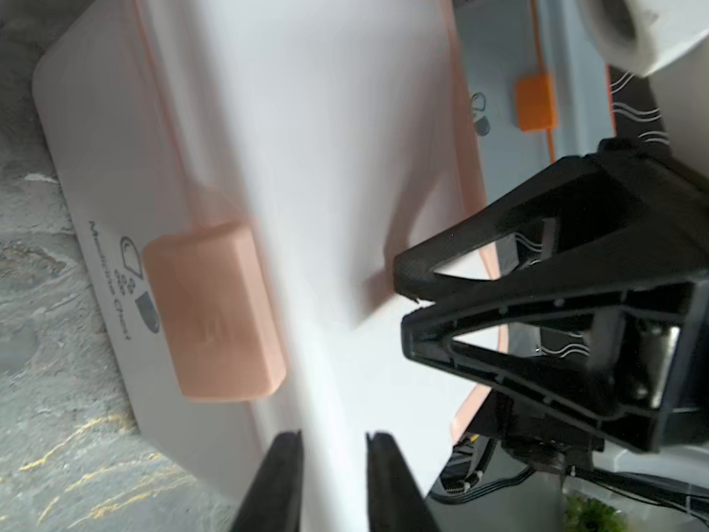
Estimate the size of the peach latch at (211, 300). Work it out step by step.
Actual size ≈ 5.2 cm
Edges: (192, 231), (241, 401)
Size in the image = sqrt((241 - 192)^2 + (401 - 231)^2) = 177 px
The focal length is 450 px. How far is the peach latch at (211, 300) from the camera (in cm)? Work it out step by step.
Depth = focal length * actual size / size in the image = 450 * 5.2 / 177 = 13.2 cm
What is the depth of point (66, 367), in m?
0.222
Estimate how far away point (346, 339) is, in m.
0.152
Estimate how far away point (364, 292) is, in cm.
16.0
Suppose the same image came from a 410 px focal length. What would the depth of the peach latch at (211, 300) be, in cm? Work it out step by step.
Depth = focal length * actual size / size in the image = 410 * 5.2 / 177 = 12.0 cm
